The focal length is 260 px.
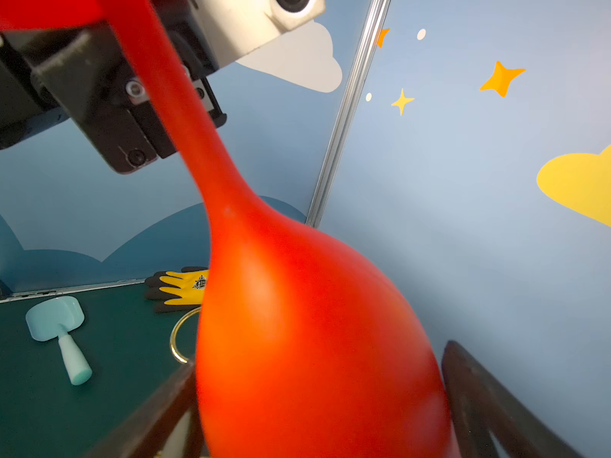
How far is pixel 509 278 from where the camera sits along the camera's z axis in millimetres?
416

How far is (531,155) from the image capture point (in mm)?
376

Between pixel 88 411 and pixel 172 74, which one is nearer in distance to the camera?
pixel 172 74

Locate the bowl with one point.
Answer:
[303, 337]

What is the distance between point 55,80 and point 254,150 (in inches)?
24.00

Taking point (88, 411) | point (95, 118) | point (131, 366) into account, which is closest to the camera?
point (95, 118)

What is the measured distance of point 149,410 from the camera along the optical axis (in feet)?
0.23

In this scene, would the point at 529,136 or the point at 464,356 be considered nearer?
the point at 464,356

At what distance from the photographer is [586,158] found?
325mm

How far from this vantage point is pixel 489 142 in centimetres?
42.6

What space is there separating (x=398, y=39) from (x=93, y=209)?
790 mm

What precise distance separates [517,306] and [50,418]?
0.75 meters

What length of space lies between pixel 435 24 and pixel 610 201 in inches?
17.04

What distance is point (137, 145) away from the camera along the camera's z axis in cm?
12.3

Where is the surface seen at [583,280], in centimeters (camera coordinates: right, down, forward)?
(39.3, 6.9, 33.9)

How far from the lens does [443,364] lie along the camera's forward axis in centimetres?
9.3

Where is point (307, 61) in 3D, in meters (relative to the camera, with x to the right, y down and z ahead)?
(0.006, -0.393, 0.617)

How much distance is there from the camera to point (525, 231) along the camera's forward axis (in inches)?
15.41
